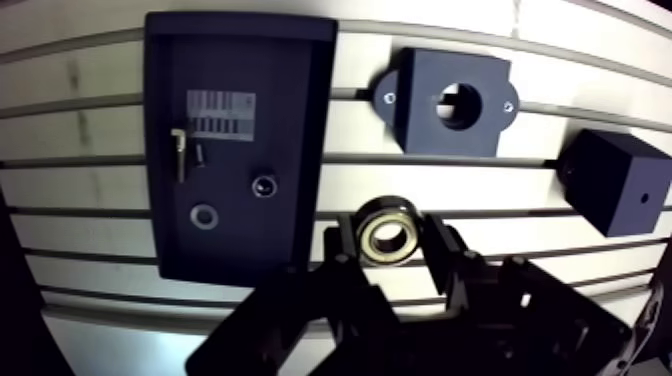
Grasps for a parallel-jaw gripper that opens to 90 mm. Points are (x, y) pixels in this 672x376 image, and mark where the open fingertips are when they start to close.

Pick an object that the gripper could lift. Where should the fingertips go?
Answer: [[240, 177], [292, 184]]

